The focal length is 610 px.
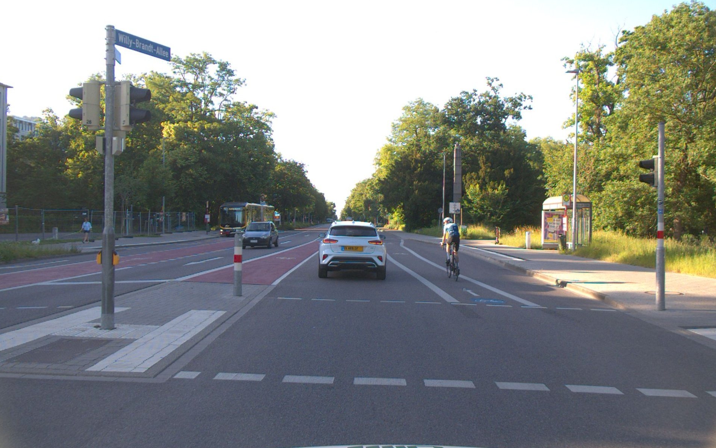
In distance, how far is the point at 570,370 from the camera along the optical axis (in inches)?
257

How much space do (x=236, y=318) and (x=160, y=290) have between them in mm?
3783

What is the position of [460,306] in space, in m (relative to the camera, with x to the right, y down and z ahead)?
(1.90, 1.46, 11.25)

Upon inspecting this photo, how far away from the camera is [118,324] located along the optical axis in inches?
333

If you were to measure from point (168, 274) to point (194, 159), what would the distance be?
5712 cm

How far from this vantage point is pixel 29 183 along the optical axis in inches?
2943

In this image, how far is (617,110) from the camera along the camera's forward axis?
4512cm

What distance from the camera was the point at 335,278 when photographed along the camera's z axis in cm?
1601

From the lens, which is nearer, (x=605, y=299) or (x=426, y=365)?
(x=426, y=365)

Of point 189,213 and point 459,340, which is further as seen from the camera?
point 189,213

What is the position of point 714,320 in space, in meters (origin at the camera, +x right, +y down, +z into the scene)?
(5.99, 1.54, 10.15)

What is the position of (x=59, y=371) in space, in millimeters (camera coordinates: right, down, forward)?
(-2934, 1382, 5998)

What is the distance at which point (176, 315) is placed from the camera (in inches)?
372

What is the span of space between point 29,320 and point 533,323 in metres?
7.66

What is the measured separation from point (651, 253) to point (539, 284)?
8915mm

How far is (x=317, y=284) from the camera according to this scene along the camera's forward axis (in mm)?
14463

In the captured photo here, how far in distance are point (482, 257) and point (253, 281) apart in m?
15.8

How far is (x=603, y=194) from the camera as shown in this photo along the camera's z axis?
45451mm

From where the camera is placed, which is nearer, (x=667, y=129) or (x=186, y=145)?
(x=667, y=129)

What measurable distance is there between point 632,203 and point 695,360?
1839 inches

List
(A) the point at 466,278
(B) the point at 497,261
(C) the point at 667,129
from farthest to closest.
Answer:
(C) the point at 667,129
(B) the point at 497,261
(A) the point at 466,278

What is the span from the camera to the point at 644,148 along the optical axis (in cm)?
4398

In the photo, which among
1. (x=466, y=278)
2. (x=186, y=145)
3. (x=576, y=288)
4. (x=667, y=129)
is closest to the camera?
(x=576, y=288)
